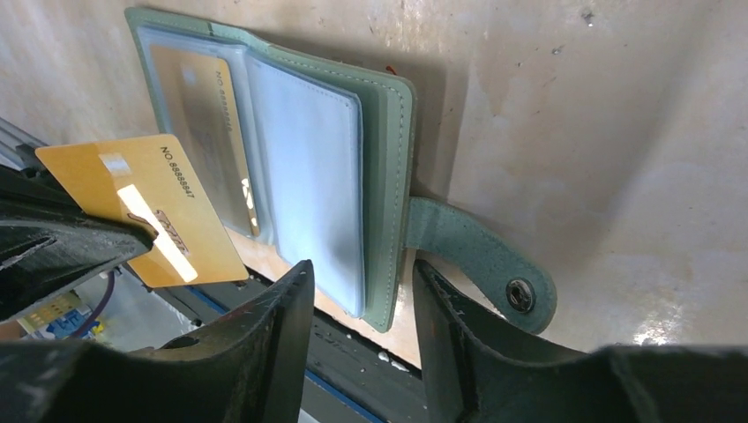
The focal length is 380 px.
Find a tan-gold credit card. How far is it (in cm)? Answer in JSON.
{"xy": [193, 74], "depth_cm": 16.3}
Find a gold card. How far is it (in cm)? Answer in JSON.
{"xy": [128, 178], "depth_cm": 14.7}
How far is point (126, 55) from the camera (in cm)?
20.3
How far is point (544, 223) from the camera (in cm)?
11.0
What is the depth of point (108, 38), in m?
0.20
